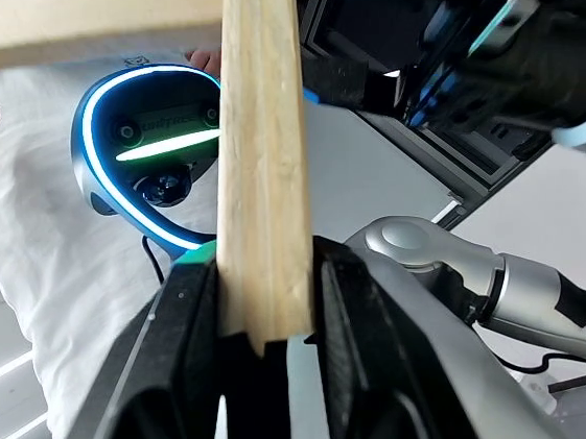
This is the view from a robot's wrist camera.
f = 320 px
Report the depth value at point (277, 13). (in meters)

0.10

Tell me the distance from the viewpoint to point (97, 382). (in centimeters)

6

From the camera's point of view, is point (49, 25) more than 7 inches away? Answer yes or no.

No.

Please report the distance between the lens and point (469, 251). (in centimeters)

29

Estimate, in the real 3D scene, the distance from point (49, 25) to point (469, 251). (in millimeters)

322

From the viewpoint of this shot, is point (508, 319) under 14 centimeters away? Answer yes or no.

No.

